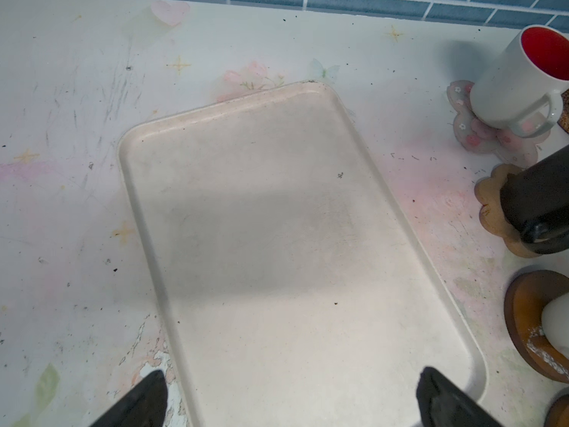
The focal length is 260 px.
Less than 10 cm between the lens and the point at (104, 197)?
no
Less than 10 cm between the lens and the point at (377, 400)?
no
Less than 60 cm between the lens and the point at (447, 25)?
yes
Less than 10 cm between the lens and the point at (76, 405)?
no
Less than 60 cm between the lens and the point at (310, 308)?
yes
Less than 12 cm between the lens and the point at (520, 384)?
no
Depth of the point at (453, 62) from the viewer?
40.2 cm
